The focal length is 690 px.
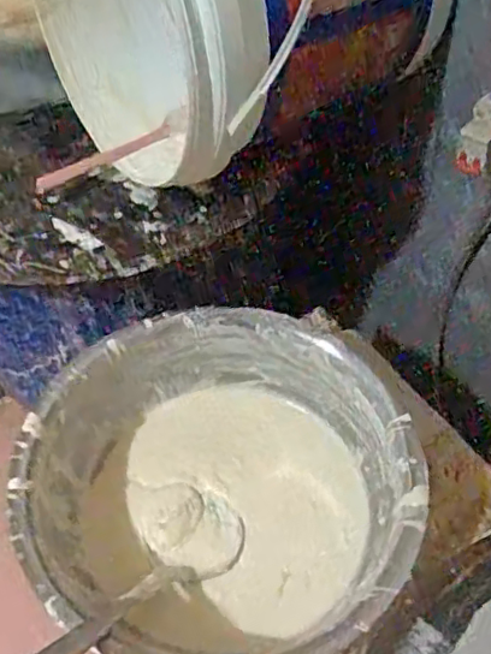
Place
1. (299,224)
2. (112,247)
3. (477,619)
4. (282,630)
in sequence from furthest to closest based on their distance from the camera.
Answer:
1. (299,224)
2. (112,247)
3. (282,630)
4. (477,619)

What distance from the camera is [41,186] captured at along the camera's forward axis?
0.760 m

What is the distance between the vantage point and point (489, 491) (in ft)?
2.640

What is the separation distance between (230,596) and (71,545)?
0.565 feet

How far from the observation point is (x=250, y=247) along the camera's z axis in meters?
0.839

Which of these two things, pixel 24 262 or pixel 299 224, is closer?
pixel 24 262

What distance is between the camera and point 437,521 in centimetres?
74.6

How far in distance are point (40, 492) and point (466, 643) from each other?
42.2 centimetres

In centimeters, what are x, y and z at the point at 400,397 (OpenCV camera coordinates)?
(19.6, 8.9, 85.8)

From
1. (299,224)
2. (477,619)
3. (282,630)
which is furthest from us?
(299,224)

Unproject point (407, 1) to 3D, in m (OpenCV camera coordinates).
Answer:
(0.157, -0.310, 0.699)

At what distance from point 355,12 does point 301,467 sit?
0.458 meters

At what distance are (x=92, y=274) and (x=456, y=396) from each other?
485 millimetres

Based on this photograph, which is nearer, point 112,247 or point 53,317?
point 112,247

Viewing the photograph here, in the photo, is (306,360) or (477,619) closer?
(477,619)

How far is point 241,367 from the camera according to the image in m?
0.810

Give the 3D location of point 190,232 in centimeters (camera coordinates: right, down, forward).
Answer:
(-5.8, -10.0, 76.7)

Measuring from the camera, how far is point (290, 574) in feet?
2.307

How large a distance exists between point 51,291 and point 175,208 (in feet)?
0.640

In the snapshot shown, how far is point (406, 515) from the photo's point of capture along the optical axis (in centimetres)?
65.6

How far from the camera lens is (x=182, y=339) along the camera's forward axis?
790mm

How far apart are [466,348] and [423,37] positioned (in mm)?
362

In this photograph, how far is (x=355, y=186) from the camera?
80.8cm
